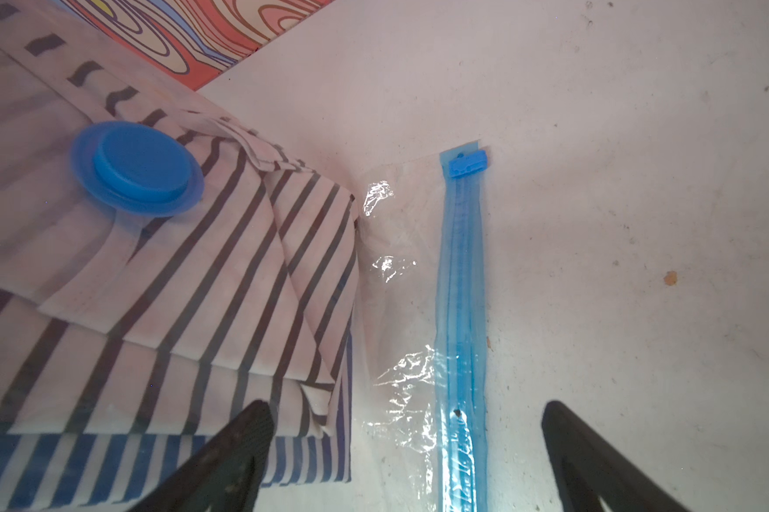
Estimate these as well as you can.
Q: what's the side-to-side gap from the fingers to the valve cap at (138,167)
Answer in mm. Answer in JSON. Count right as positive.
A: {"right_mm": -135}
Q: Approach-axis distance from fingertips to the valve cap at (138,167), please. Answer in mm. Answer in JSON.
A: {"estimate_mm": 84}
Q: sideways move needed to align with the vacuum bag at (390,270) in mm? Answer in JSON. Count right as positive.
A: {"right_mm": -16}
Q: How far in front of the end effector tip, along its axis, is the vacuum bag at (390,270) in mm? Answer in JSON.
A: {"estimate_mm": 156}
